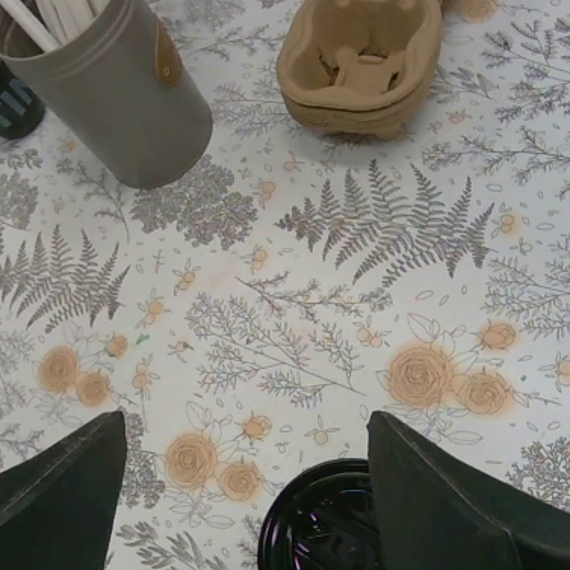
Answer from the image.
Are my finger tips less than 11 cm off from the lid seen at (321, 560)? no
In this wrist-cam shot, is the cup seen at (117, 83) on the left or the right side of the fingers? Left, that's it.
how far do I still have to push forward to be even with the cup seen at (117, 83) Approx. 32.7 cm.
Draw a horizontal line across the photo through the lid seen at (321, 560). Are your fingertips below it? No.
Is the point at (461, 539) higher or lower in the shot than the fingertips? In the shot, the point at (461, 539) appears lower than the fingertips.
